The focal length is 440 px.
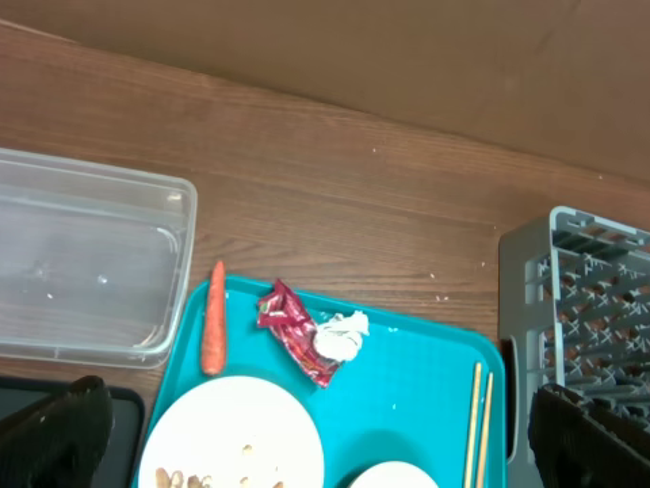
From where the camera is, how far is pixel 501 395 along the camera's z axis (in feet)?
1.84

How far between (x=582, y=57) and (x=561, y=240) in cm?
24.5

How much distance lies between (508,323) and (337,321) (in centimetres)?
24.6

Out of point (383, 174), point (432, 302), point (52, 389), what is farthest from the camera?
point (383, 174)

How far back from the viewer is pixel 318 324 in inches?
21.47

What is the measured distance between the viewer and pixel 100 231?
1.718ft

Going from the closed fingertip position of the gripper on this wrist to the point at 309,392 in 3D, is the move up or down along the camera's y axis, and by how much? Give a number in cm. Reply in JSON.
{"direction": "down", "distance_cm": 14.0}

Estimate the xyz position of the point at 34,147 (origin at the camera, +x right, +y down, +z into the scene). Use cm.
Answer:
(-36.5, -12.1, 54.6)

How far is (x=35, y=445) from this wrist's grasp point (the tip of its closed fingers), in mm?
52

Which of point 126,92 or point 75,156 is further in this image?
point 126,92

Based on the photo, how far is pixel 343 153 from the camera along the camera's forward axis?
0.66 metres

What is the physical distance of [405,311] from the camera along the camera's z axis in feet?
1.93

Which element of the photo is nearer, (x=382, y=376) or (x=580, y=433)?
(x=580, y=433)

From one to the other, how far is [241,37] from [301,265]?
31.7cm

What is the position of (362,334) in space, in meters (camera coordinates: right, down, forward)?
(0.045, 0.109, 0.533)

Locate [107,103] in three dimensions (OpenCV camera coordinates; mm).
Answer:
(-296, -191, 594)

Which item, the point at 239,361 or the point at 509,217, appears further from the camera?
the point at 509,217

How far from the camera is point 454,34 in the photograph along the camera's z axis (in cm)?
55.5

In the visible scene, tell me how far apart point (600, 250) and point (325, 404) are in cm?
46.0

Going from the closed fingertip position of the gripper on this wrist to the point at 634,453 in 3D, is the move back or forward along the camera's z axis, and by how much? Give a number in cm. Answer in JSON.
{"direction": "back", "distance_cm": 3.0}

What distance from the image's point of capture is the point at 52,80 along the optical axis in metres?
0.59

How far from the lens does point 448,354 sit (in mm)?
575

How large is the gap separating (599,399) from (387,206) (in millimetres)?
390

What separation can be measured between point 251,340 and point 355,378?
0.441ft

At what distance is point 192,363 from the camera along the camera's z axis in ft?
1.62

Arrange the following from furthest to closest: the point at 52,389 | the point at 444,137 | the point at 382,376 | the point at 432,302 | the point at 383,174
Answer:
the point at 444,137, the point at 383,174, the point at 432,302, the point at 382,376, the point at 52,389

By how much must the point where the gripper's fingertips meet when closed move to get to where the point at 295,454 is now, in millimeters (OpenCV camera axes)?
(-30, 195, 380)
